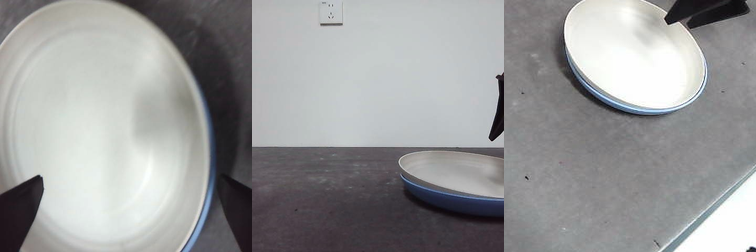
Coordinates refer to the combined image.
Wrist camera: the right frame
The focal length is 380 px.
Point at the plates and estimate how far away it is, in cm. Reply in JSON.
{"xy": [632, 50], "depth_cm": 54.0}
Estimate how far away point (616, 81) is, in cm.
50.0
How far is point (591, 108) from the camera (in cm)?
48.7
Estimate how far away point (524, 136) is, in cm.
44.3
